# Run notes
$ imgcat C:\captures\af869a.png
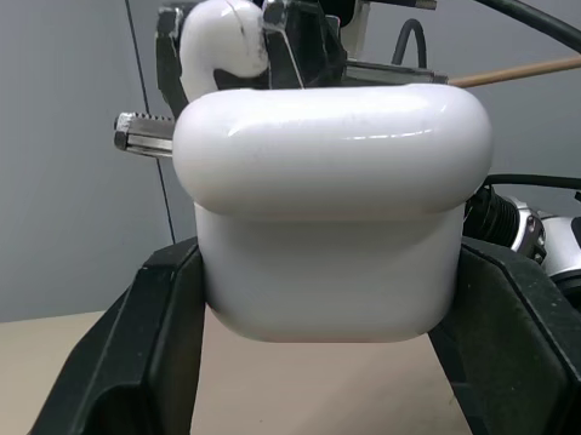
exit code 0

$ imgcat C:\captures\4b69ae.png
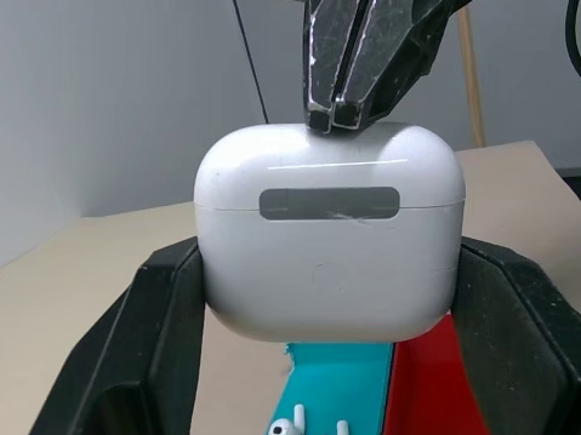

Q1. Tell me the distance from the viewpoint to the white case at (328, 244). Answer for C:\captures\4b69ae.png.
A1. The depth is 87 millimetres.

